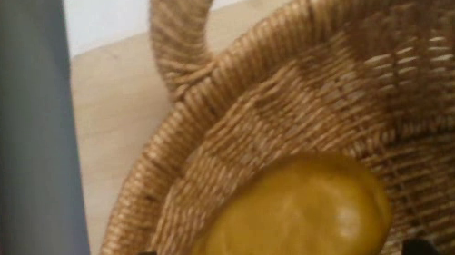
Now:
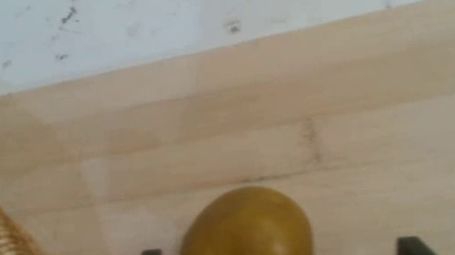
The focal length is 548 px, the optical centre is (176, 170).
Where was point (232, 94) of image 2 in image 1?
out of view
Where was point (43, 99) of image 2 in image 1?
out of view
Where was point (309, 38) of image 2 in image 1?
out of view
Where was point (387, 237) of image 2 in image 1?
out of view
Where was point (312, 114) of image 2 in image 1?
out of view
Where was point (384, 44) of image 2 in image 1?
out of view
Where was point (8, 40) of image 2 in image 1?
out of view
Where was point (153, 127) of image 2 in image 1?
out of view
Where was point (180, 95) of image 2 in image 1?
out of view
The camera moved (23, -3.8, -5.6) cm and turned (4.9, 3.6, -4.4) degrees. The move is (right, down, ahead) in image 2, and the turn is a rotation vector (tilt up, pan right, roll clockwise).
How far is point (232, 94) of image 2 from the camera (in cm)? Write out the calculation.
Same point in image 1: out of view, so can't triangulate
Depth ≈ 26.8 cm
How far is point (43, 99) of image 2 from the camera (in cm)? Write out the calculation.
Same point in image 1: out of view, so can't triangulate
Depth ≈ 30.1 cm
